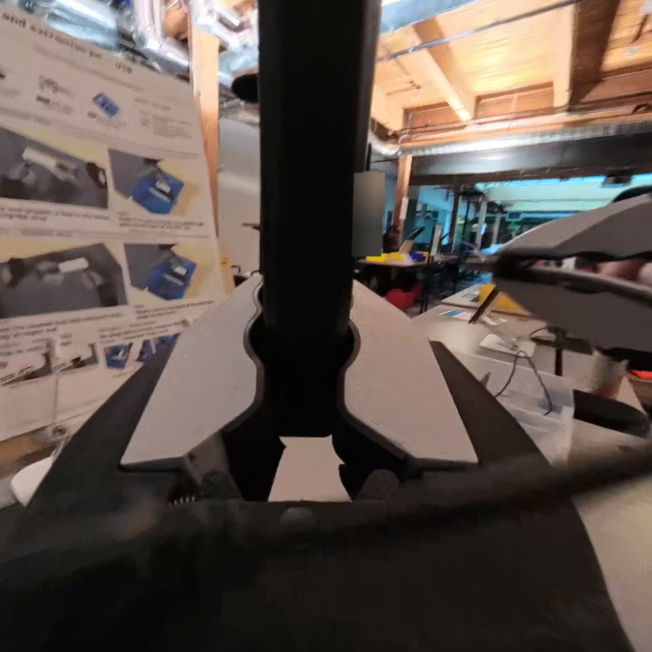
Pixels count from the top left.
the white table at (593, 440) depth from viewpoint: 25.6 inches.
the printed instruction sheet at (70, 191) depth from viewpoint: 13.3 inches.
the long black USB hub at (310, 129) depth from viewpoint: 2.5 inches.
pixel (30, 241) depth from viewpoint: 12.1 inches.
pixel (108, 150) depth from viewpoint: 14.6 inches.
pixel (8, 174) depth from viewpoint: 11.6 inches.
